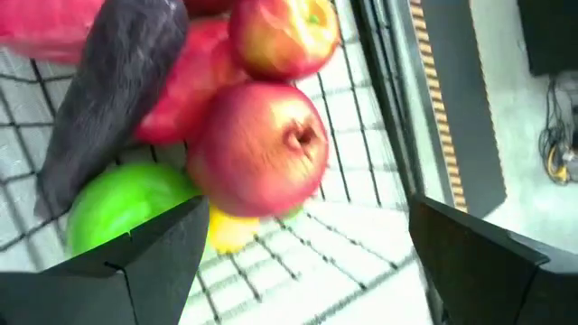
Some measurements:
wrist image vertical delta from the tool axis to the wrinkled eggplant at (135, 41) (meters): up 0.061
the wrinkled eggplant at (135, 41) horizontal side vs hand: left
alignment offset from the tool axis to the fruit at (284, 31) (meters): left 0.012, then up 0.067
claw alignment to the red apple at (257, 162) (meters): left 0.025, then up 0.004
